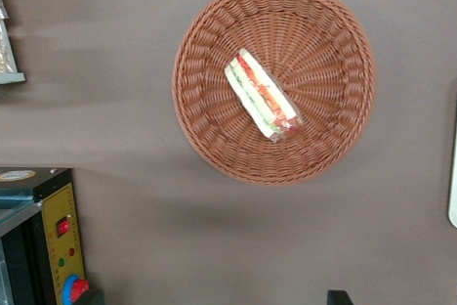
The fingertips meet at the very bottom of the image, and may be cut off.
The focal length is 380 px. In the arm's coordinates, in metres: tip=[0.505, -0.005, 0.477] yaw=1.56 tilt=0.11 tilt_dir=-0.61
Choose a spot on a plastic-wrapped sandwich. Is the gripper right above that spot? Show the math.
Plastic-wrapped sandwich: pixel (276, 116)
Spot straight below the gripper: (256, 134)
Error right in the picture: about 0.031 m
Error up in the picture: about 0.040 m
Picture right, in the arm's axes = (cos(yaw), sin(yaw)) = (cos(1.56), sin(1.56)) = (0.011, 1.000)
Picture up, in the arm's axes = (-sin(yaw), cos(yaw)) = (-1.000, 0.011)
Move = error right * picture right + error up * picture up = 0.031 * (0.011, 1.000) + 0.040 * (-1.000, 0.011) = (-0.040, 0.031) m
Goal = tip + move = (0.505, -0.005) + (-0.040, 0.031) = (0.465, 0.026) m
Distance to move = sqrt((-0.040)^2 + 0.031^2) = 0.051 m
Lined up (within 0.02 m)? 0.051 >= 0.02, so no
